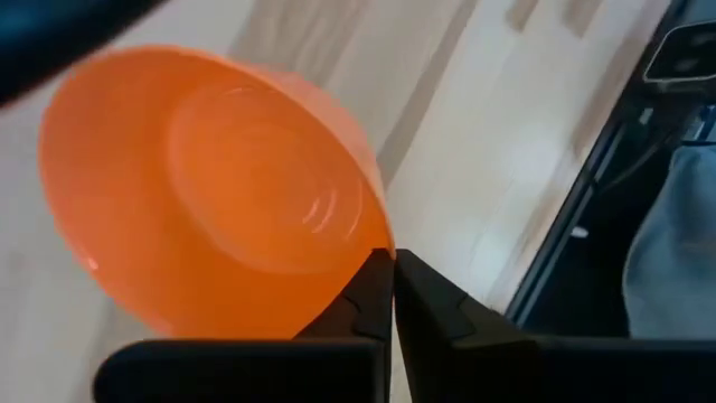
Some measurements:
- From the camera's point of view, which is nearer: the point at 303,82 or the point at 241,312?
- the point at 241,312
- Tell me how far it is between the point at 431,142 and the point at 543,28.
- Close to 10.4 cm.
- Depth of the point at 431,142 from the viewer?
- Roughly 21.1 cm from the viewpoint.
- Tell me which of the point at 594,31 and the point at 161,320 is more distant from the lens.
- The point at 594,31 is farther.
